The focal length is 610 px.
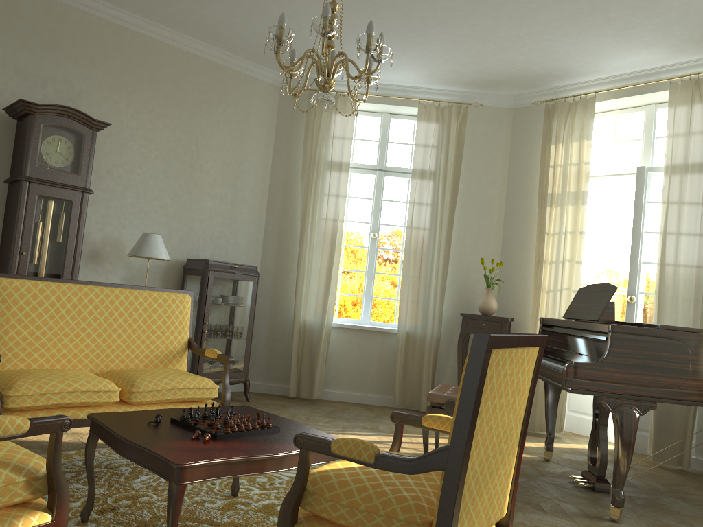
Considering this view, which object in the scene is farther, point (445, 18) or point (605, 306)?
point (445, 18)

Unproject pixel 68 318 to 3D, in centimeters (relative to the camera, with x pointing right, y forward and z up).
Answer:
(-170, 365, -33)

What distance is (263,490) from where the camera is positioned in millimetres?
3484

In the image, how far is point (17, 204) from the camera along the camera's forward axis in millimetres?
4751

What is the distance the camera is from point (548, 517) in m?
3.54

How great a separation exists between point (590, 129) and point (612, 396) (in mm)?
3343

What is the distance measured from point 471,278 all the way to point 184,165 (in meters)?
3.33

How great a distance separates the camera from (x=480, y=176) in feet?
22.6

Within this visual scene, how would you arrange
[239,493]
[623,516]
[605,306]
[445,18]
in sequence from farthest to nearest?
1. [445,18]
2. [605,306]
3. [623,516]
4. [239,493]

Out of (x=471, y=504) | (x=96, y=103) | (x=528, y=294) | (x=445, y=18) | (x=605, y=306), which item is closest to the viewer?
(x=471, y=504)

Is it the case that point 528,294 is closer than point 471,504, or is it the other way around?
point 471,504

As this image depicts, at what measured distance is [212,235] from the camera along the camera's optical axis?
6.48 meters

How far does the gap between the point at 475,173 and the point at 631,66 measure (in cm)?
189

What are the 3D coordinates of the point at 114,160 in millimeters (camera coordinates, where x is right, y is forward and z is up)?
(-2237, 5742, 968)

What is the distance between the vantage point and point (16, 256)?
15.6 feet

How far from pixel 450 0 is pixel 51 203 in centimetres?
360

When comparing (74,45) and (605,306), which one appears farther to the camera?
(74,45)

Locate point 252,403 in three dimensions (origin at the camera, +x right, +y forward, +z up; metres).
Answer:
(-0.99, 6.11, -1.41)

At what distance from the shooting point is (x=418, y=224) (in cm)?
673

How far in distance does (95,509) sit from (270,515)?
0.85 meters

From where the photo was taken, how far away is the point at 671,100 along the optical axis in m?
5.52

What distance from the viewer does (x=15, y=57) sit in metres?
5.15

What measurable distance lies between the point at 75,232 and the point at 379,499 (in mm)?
4085
